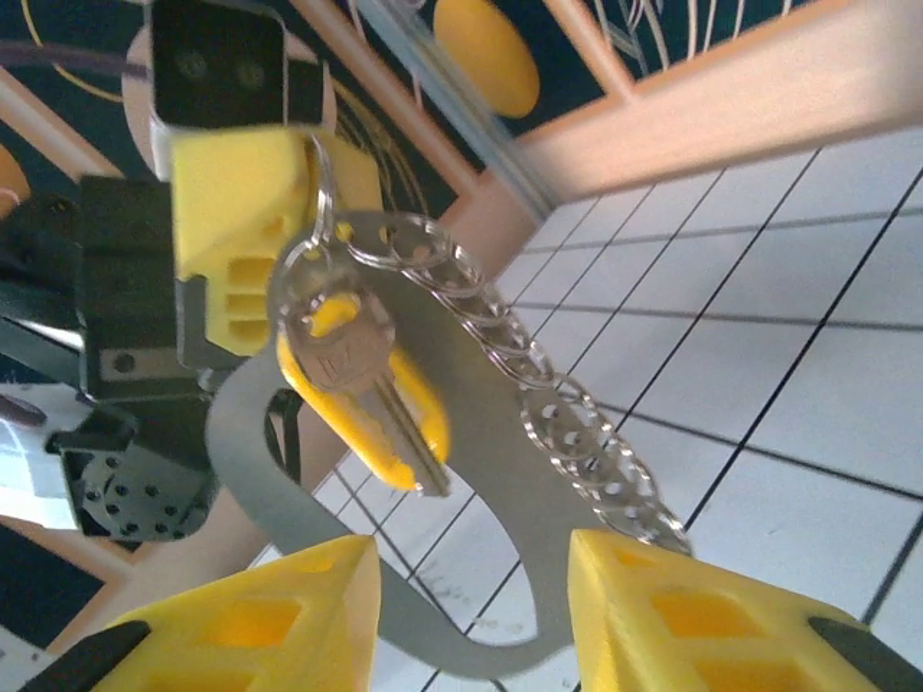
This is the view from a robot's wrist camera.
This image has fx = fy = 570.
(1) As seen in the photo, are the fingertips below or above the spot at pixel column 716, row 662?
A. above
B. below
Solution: A
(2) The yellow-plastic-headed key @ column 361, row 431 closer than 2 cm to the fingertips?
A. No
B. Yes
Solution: A
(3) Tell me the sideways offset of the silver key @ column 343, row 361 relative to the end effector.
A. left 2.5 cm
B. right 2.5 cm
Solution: A
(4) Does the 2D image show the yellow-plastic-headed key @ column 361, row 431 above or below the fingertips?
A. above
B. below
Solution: A
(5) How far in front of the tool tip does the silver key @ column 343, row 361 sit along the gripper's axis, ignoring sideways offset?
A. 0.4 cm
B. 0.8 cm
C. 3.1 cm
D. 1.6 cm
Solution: C
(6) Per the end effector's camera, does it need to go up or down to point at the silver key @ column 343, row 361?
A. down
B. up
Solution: B
